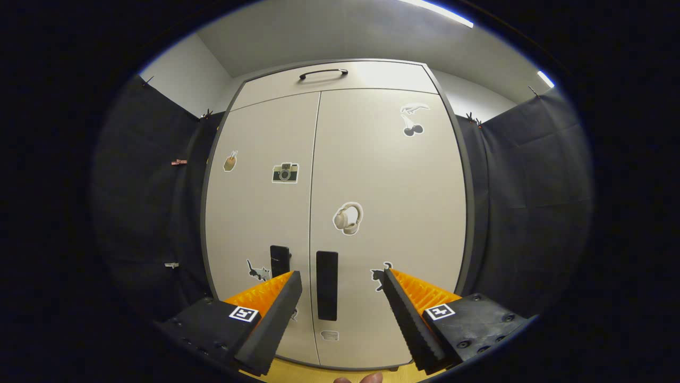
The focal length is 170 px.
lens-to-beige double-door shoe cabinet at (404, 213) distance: 28.3 centimetres
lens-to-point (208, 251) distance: 31.1 centimetres
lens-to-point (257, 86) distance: 36.8 centimetres
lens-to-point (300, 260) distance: 31.2 centimetres
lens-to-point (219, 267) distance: 30.7 centimetres
